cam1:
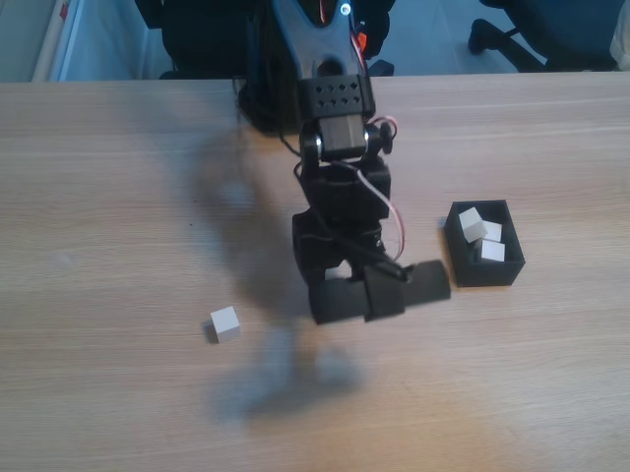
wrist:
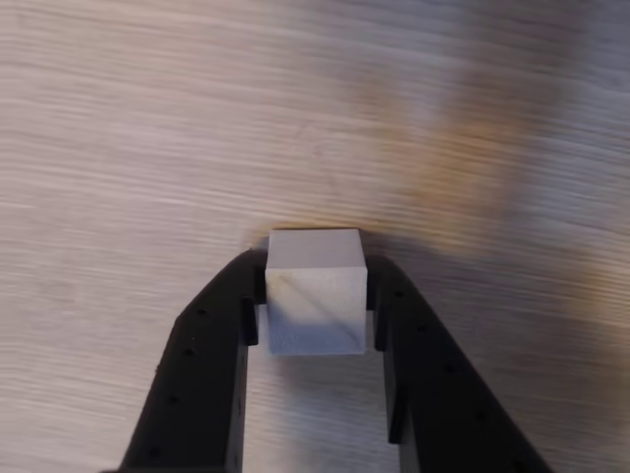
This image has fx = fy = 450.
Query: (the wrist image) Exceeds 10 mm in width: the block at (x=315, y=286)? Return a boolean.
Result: true
